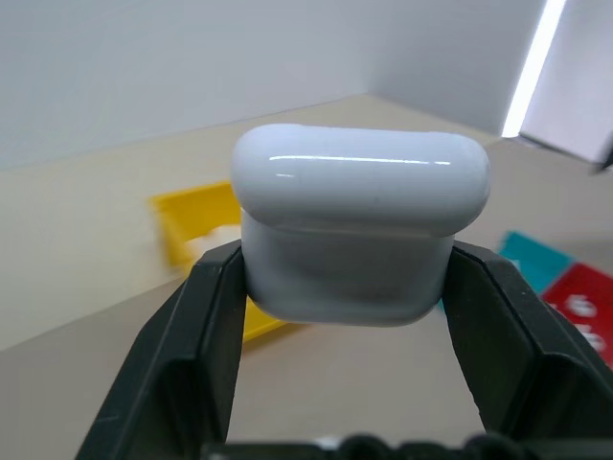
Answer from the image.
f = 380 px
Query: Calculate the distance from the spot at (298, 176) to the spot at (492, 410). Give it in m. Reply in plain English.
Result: Measured point to point, the spot at (298, 176) and the spot at (492, 410) are 0.057 metres apart.
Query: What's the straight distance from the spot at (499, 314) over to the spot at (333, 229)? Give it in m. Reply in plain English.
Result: A string stretched from the spot at (499, 314) to the spot at (333, 229) would measure 0.034 metres.
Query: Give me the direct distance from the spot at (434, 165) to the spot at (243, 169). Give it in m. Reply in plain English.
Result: A straight line from the spot at (434, 165) to the spot at (243, 169) would be 0.036 metres long.
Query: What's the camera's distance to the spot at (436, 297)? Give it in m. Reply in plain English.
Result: The range from the camera to the spot at (436, 297) is 0.089 metres.
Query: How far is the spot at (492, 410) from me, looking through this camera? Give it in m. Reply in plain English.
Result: In this image, the depth of the spot at (492, 410) is roughly 0.070 metres.
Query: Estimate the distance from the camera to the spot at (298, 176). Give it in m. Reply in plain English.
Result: The spot at (298, 176) sits 0.070 metres from the camera.
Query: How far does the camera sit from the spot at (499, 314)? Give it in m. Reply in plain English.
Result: The spot at (499, 314) sits 0.068 metres from the camera.
